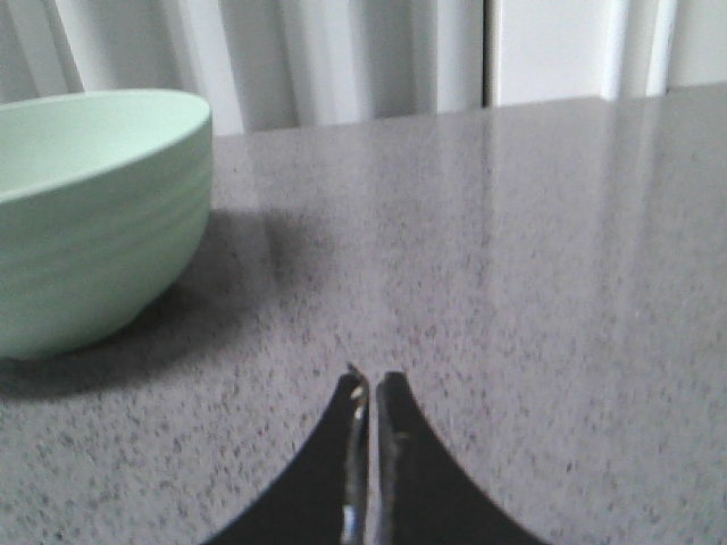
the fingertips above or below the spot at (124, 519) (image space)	Above.
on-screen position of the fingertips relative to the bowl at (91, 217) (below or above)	Below.
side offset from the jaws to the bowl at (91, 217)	Left 10.5 centimeters.
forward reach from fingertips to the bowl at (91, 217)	10.9 centimeters.
